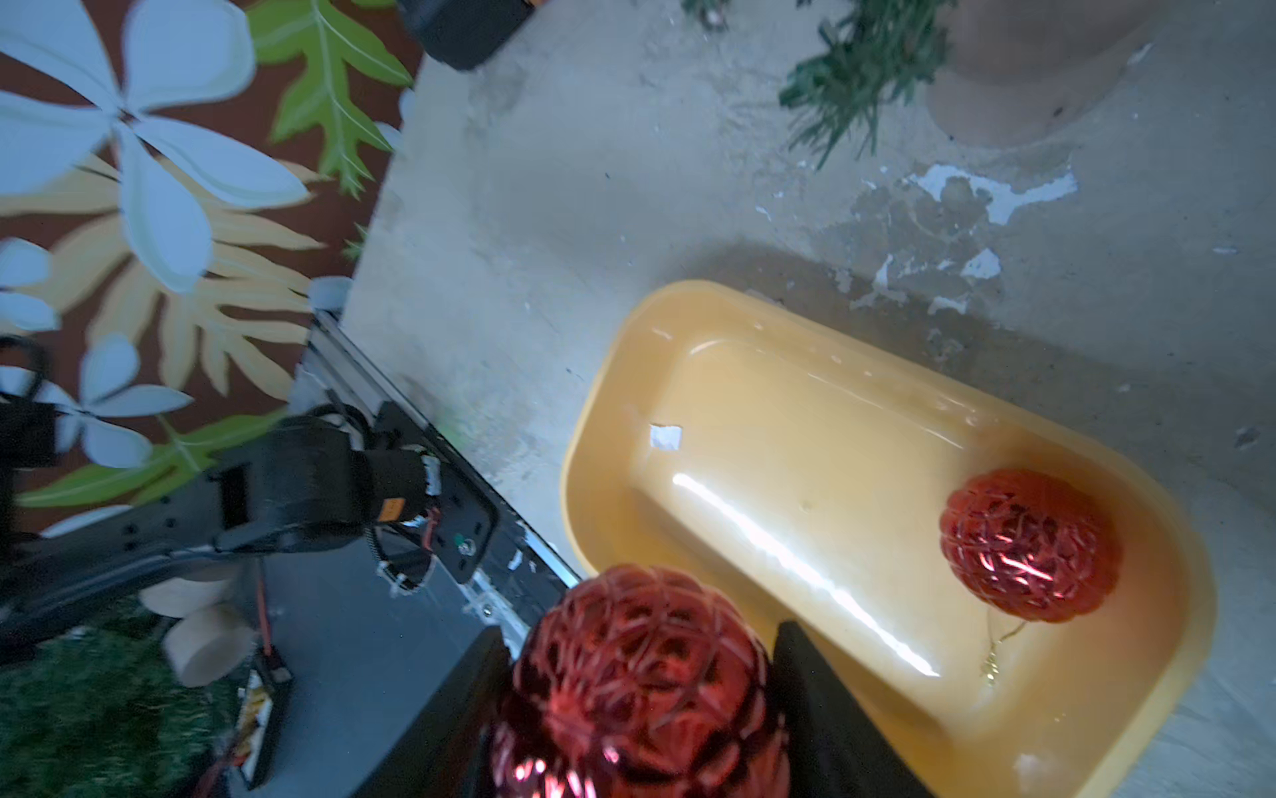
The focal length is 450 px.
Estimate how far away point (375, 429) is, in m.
0.470
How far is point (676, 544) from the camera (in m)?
0.291
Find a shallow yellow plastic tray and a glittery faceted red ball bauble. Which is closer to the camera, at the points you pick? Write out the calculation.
Shallow yellow plastic tray: at (831, 444), depth ≈ 24.9 cm
Glittery faceted red ball bauble: at (635, 710), depth ≈ 6.8 cm
Compare the depths: 6.8 < 24.9
Answer: glittery faceted red ball bauble
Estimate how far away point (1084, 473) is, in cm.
16.0
